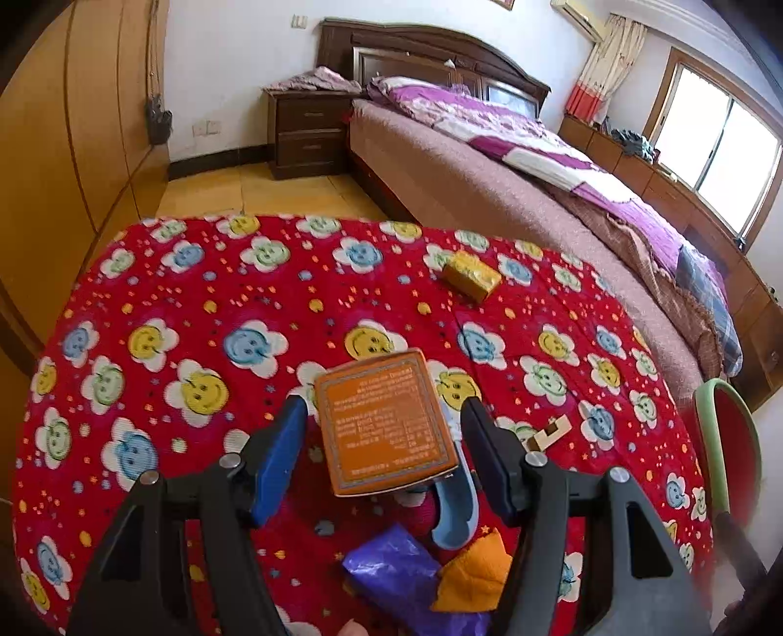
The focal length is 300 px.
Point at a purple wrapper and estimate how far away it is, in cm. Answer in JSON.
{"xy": [391, 570], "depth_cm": 8.8}
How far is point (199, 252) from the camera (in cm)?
20.7
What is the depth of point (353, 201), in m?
1.396
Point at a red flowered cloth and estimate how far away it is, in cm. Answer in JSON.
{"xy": [171, 274], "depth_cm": 18.7}
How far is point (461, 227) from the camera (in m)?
0.886
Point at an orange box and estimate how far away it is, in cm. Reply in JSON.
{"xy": [386, 423], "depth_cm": 10.0}
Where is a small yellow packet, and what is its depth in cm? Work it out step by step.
Position in the image: (472, 275)
Edges: (447, 259), (492, 293)
Size in the image = √((492 - 447)² + (293 - 259)²) = 56 px
Actual size ≈ 4.3 cm
Depth = focal length × actual size / size in the image = 300 × 4.3 / 56 = 23.0 cm
